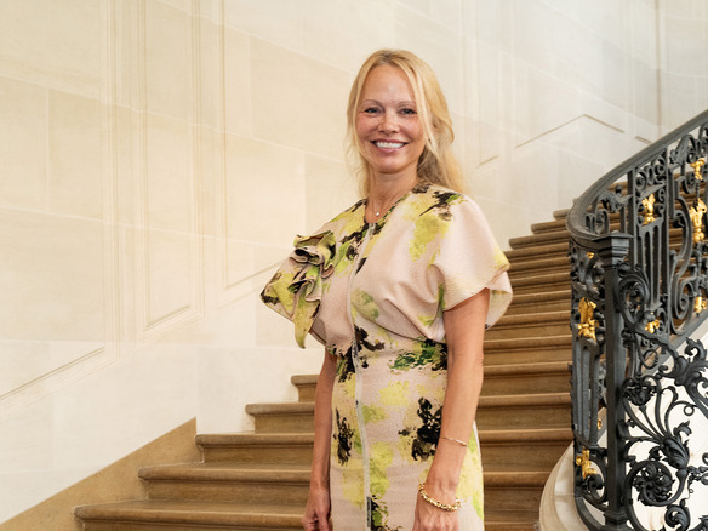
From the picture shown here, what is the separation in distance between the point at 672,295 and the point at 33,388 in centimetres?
298

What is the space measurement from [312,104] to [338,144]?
0.35 metres

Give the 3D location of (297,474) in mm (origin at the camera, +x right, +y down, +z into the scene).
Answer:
(-263, 975, 4543)

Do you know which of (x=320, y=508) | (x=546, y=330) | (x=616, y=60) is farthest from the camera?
(x=616, y=60)

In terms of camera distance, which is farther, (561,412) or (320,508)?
(561,412)

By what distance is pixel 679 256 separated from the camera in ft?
13.7

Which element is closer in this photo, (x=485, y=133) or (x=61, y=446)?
(x=61, y=446)

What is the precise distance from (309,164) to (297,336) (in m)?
4.44

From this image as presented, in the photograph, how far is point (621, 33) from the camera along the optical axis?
9708mm

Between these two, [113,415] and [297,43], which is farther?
[297,43]

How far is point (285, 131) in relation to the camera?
6137mm

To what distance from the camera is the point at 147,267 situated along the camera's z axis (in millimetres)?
5306

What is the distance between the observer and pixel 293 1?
631cm

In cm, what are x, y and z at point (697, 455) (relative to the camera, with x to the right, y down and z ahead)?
(137, 75, 387)

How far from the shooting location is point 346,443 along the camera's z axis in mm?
1824

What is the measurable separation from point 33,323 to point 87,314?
0.33 metres

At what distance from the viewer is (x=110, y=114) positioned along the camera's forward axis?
5.21m

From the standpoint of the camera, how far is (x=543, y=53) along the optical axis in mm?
8701

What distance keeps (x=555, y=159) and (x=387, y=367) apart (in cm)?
728

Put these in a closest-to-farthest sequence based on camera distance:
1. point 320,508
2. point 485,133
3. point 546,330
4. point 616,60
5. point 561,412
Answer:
point 320,508 < point 561,412 < point 546,330 < point 485,133 < point 616,60

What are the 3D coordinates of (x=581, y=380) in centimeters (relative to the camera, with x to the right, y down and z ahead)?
(85, 43, 364)

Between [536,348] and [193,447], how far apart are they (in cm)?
198

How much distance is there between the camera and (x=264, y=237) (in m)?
5.97
